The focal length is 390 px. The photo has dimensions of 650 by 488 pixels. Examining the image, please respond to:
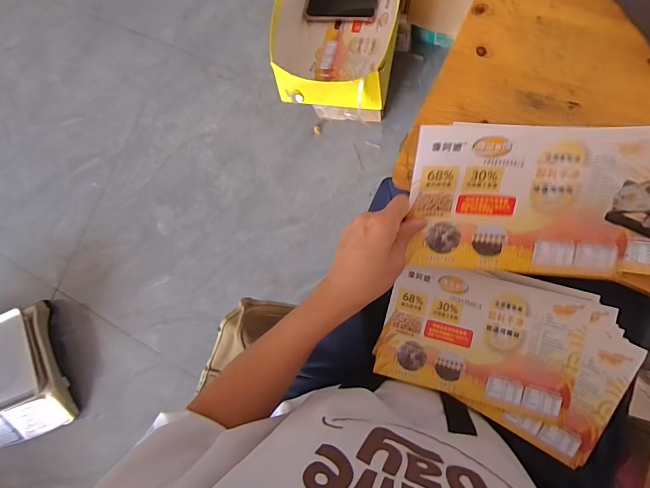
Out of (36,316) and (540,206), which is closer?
(540,206)

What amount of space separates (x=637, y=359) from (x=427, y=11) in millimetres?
720

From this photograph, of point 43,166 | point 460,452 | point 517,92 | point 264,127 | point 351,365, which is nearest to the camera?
point 460,452

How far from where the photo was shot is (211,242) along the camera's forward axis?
3.387 feet

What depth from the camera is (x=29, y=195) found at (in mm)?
1179

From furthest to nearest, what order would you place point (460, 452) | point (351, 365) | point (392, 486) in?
point (351, 365)
point (460, 452)
point (392, 486)

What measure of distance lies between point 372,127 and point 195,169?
488 millimetres

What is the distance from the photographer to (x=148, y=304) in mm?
1043

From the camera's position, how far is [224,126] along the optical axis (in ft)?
3.463

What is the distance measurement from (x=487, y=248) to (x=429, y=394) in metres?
0.183

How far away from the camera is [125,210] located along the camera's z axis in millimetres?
1103

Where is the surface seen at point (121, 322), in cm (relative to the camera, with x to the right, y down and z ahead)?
(-56.9, 21.9, 107.6)

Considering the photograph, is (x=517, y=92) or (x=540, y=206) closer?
(x=540, y=206)

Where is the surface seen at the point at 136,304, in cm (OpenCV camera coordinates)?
(-52.3, 16.8, 106.8)

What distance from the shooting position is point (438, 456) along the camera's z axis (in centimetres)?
28.5

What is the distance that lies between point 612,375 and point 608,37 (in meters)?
0.351

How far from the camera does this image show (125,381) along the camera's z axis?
43.13 inches

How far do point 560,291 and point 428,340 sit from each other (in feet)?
0.503

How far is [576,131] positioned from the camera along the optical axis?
339 millimetres

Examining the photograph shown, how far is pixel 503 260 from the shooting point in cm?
39.0

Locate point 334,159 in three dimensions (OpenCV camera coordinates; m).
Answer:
(0.024, -0.214, 0.986)

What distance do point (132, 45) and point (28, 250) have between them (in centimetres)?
70.7

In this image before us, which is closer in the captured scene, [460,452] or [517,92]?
[460,452]
